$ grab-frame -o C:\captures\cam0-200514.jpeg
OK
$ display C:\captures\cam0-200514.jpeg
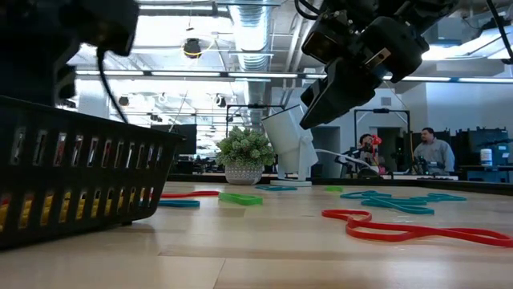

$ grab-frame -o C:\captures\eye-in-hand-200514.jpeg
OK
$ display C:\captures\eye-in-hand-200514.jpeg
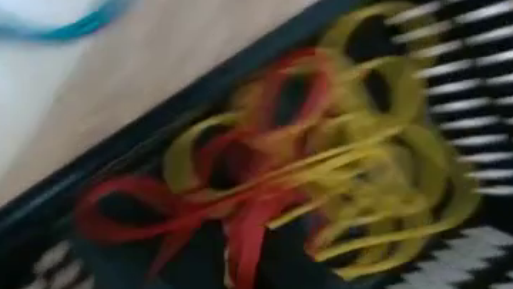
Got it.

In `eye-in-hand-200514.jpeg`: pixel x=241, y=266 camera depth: 9.2 cm
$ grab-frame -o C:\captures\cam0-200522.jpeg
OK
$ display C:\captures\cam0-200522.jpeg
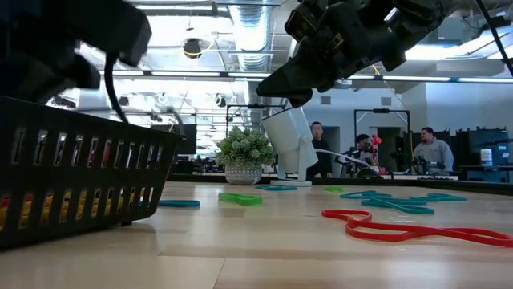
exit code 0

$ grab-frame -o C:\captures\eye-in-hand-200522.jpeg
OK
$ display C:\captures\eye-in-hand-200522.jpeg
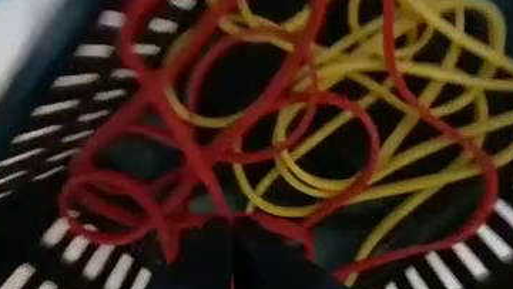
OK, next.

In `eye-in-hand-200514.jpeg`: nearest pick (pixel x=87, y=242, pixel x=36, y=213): pixel x=36, y=213
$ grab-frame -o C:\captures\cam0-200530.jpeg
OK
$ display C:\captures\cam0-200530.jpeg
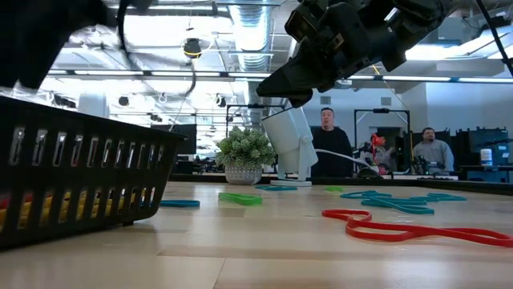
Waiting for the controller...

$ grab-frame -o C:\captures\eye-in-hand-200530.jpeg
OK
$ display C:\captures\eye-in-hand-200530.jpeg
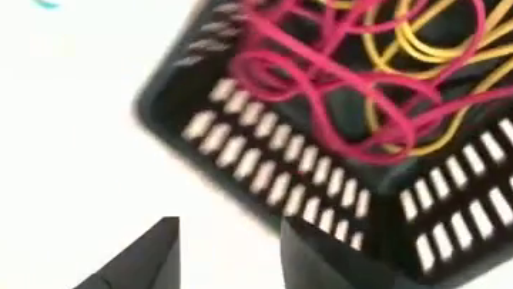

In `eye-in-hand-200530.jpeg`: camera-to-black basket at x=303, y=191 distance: 16.4 cm
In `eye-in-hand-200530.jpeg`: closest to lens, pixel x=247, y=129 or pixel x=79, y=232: pixel x=247, y=129
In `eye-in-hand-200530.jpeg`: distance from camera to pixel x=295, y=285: 9.5 cm
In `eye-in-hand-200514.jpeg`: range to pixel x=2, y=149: 13.2 cm
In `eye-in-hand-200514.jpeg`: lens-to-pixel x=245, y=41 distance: 15.3 cm
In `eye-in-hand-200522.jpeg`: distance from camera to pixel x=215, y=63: 11.5 cm
